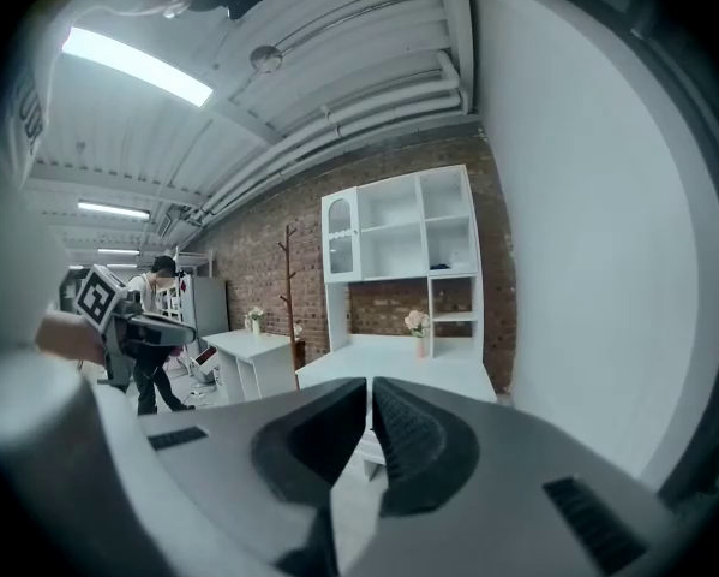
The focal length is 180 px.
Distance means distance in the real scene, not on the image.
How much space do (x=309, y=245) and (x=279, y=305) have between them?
77.9 cm

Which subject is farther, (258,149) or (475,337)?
(258,149)

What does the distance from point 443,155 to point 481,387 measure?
161.4cm

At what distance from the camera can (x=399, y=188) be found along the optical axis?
1.16 m

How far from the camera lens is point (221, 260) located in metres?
2.65

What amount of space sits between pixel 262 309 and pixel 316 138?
1963mm

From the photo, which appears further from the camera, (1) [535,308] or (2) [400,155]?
(2) [400,155]

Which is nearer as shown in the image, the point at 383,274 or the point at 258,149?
the point at 383,274

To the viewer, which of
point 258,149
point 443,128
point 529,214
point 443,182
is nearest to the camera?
point 529,214

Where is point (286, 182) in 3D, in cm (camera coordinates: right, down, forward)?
(-88.9, -127.8, 193.4)

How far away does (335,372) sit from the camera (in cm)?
97.2

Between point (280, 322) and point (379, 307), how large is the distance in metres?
1.22

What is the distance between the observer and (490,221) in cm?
108.1

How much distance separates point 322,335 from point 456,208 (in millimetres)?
1576

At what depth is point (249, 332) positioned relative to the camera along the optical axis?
2.10 m

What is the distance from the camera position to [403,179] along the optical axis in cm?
105.2

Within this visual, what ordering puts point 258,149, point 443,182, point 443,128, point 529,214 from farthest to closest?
point 258,149 > point 443,128 > point 443,182 > point 529,214

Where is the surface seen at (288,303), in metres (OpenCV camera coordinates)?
(-0.537, 0.113, 1.327)

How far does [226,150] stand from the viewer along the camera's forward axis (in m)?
1.61

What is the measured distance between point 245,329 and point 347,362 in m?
1.94

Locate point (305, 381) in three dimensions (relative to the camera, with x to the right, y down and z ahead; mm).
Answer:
(-314, 534, 959)

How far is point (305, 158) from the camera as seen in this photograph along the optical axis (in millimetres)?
1587

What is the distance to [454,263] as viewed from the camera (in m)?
0.97
